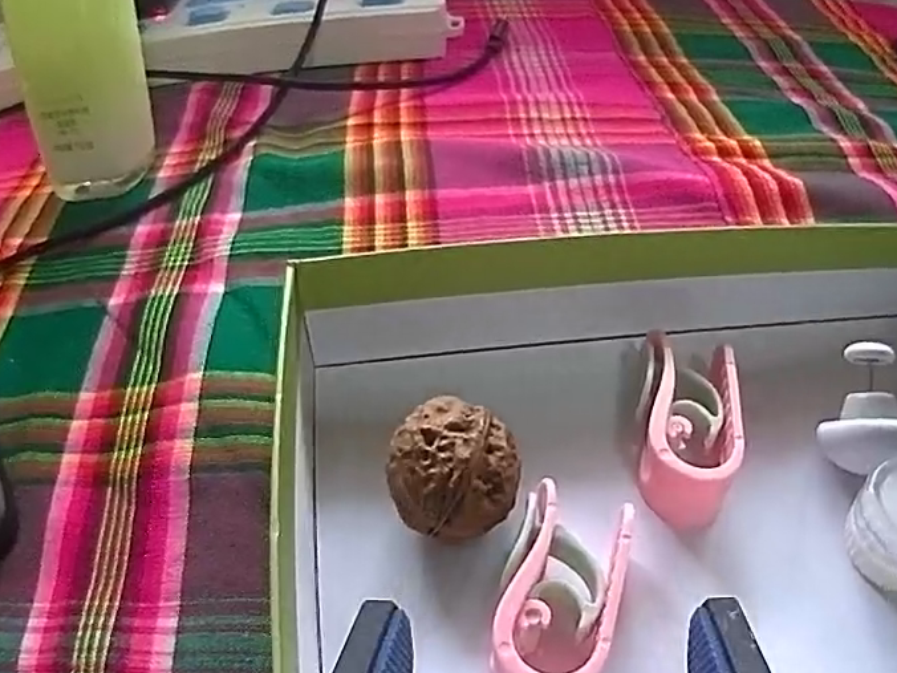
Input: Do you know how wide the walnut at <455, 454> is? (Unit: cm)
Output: 2.7 centimetres
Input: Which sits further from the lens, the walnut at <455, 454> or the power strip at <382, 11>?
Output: the power strip
